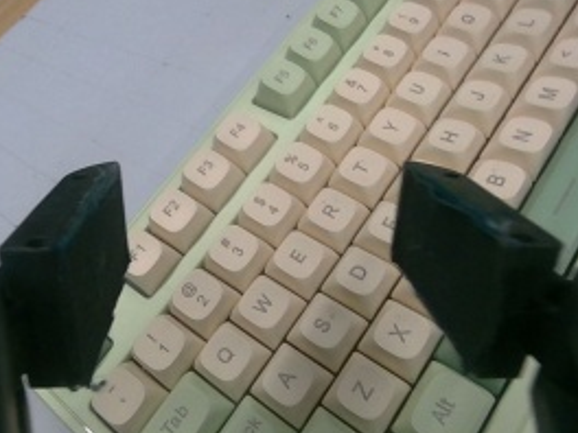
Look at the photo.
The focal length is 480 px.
1. Checking: how far is the keys at <287, 283> from my camera right now in inches? Number only.
6
2. How much farther from the viewer is pixel <121, 130> than pixel <397, 278> in inches? Number only.
4
3. How far is pixel <125, 261> from where the picture was taken in inches? Number only.
4
4. What depth does the camera see pixel <241, 141> at in inches? Number only.
7
5. Let me know the depth of pixel <130, 86>. Answer in inches. Number only.
10
